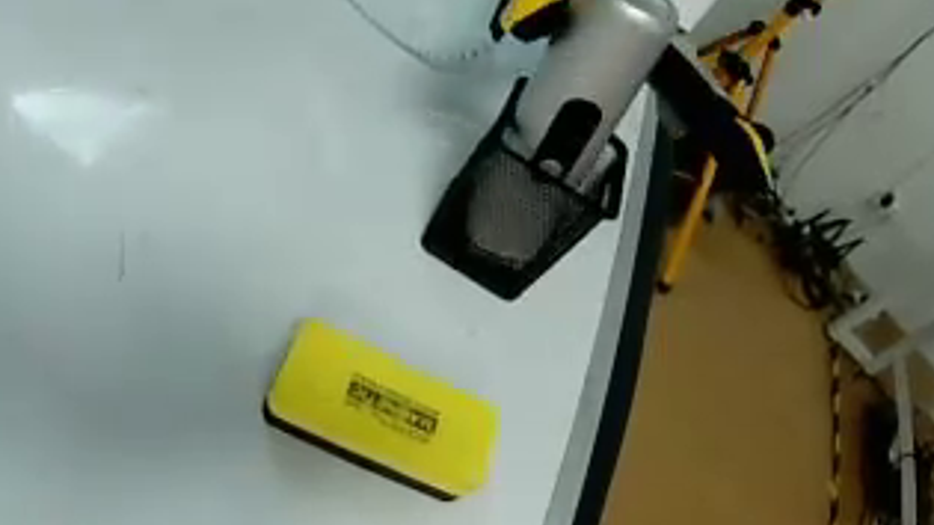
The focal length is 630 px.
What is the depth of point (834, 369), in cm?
203.5
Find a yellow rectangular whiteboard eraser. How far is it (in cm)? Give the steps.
Location: (342, 395)
Endpoints: (283, 366), (488, 467)
Apparent size = √((488 - 283)² + (467 - 366)²) = 229 px
Actual size ≈ 10.7 cm
Distance from the camera = focal length × actual size / apparent size = 630 × 10.7 / 229 = 29.4 cm
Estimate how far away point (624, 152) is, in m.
0.357
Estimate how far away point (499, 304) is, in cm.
38.4
